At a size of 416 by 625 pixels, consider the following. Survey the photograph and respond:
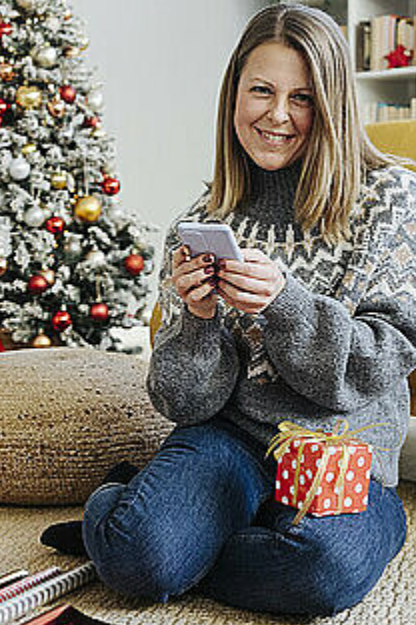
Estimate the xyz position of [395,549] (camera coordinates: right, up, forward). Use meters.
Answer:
(0.28, -0.36, 1.93)

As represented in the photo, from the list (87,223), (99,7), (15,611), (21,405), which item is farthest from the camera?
(99,7)

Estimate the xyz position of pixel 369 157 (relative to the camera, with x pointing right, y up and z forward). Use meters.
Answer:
(0.25, 0.24, 2.03)

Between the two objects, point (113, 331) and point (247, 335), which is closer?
point (247, 335)

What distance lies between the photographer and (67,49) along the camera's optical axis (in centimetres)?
421

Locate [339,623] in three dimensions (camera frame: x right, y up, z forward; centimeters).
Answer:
(18, -43, 177)

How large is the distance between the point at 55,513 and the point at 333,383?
0.79 metres

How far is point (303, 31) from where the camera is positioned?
192 cm

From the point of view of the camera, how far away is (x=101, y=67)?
17.7ft

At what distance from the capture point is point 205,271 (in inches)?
71.1

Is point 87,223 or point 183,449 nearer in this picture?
point 183,449

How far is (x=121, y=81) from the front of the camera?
5.49 meters

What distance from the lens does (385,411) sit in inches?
77.4

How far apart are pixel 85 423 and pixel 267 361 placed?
0.57 metres

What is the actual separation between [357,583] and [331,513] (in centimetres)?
10

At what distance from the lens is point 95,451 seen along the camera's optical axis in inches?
94.9

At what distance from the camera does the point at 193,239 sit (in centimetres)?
176

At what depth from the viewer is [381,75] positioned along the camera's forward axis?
581 centimetres

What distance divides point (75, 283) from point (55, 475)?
179cm

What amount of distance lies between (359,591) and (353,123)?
2.30 feet

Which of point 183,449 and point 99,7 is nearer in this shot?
point 183,449

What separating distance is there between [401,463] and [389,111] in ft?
10.7

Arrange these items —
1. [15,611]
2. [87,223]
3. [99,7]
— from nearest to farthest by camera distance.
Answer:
1. [15,611]
2. [87,223]
3. [99,7]
